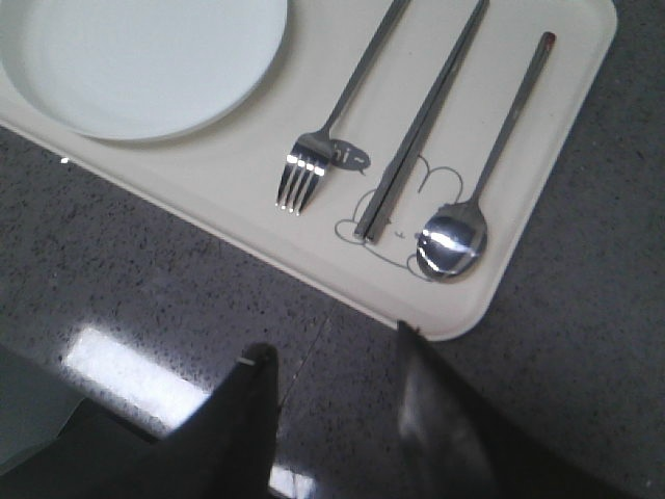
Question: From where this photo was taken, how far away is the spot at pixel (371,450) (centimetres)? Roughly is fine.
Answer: About 27 centimetres

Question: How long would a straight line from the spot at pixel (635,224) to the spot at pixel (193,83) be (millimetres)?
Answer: About 283 millimetres

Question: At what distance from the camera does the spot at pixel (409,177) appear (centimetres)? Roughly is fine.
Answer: About 31 centimetres

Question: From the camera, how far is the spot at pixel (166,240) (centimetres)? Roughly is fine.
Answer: About 31 centimetres

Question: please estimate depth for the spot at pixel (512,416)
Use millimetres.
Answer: About 275 millimetres

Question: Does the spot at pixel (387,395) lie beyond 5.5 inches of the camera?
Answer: Yes

